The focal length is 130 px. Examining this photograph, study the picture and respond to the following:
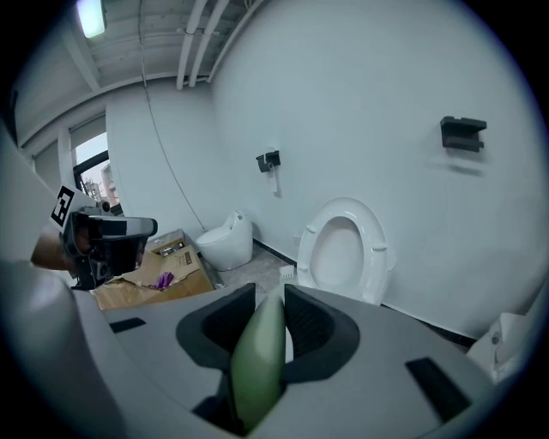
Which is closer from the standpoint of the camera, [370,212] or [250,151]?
[370,212]

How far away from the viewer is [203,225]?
1.778 m

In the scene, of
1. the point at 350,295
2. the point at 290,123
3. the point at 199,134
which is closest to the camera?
the point at 350,295

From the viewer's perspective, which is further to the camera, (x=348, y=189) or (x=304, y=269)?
(x=348, y=189)

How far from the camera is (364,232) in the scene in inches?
13.62

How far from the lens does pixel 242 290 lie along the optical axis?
0.312 ft

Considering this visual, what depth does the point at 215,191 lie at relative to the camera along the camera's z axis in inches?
70.36

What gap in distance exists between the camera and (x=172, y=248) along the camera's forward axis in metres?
1.109

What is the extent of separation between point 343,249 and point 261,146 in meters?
1.052

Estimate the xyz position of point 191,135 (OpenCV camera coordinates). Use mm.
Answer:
(-1105, -1209, 1428)

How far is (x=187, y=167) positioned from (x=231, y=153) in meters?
0.633

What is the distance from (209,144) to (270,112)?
1210 mm

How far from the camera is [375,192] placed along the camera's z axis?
1.725 ft

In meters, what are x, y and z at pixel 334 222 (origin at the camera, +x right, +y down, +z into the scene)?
(0.231, 0.001, 0.444)

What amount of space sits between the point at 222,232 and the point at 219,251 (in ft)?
0.689

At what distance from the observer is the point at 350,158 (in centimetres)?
56.1

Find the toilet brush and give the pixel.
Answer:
(258,364)

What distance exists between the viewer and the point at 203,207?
5.677 feet
